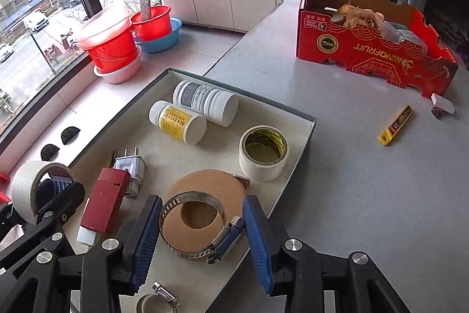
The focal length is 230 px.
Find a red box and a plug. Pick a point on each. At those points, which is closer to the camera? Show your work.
Red box: at (106, 200), depth ≈ 19.9 cm
Plug: at (130, 169), depth ≈ 23.0 cm
Comparison: 19.9 < 23.0
Answer: red box
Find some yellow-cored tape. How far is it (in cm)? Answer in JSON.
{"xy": [263, 152], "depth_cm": 23.6}
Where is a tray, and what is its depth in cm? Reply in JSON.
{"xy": [302, 126], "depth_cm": 23.0}
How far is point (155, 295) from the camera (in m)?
0.168
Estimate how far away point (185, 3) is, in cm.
137.1
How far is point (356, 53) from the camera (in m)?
0.271
